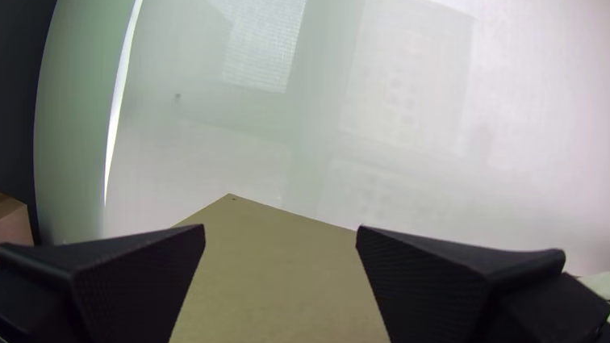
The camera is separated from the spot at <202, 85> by 0.593 meters.
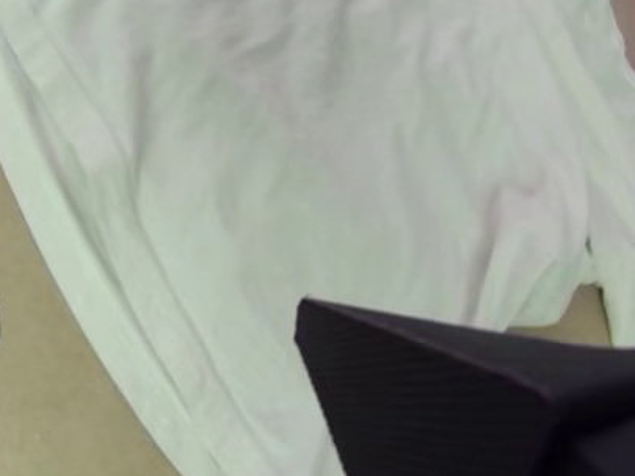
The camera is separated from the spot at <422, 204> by 0.319 meters.
